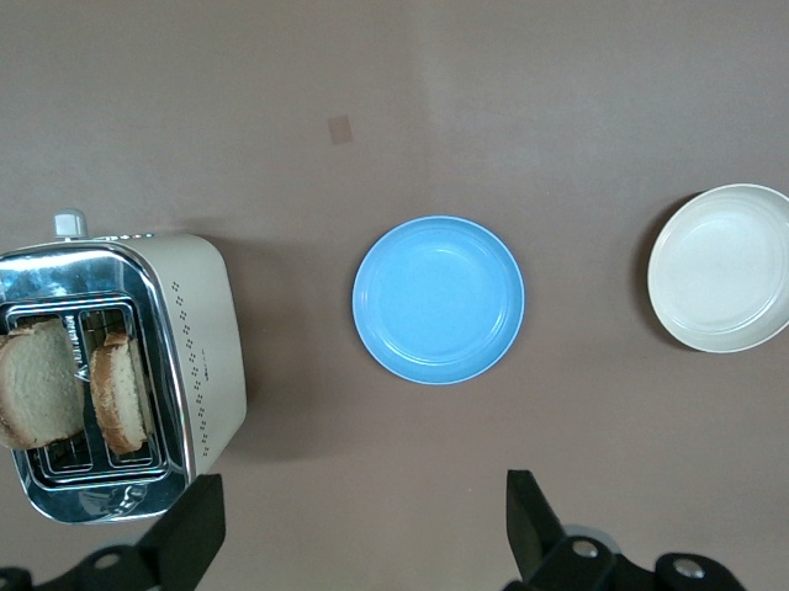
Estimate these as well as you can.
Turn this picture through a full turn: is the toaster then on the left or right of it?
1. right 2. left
2.
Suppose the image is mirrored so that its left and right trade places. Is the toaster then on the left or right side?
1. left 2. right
2.
